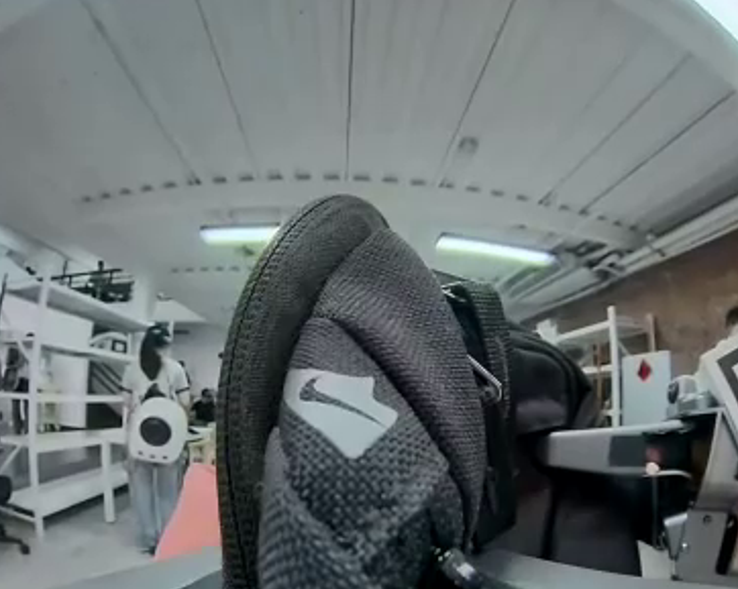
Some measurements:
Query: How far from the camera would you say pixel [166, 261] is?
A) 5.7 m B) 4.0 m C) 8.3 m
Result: B)
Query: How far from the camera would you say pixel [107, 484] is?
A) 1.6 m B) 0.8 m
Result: A)
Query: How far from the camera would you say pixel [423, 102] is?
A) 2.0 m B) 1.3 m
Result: A)
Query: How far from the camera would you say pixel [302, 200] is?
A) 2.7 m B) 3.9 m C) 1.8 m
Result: A)
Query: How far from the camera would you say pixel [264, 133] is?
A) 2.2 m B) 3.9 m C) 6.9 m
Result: A)
